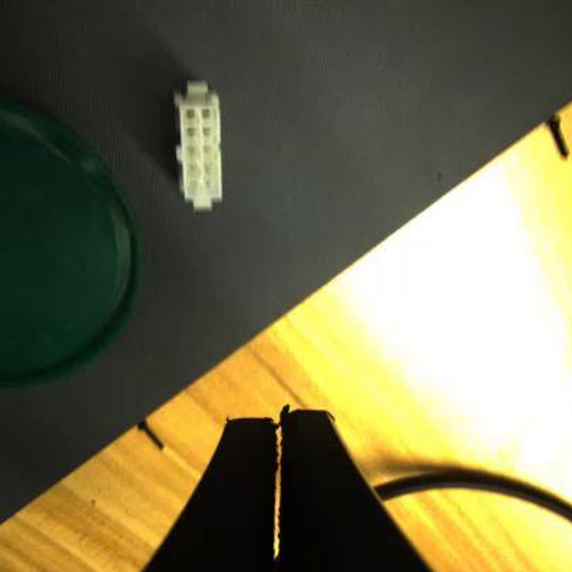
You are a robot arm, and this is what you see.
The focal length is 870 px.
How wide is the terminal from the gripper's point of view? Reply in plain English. Around 10mm, I'd say.
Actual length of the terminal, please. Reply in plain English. About 31mm.
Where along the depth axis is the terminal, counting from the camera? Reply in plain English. Looks like 208mm.
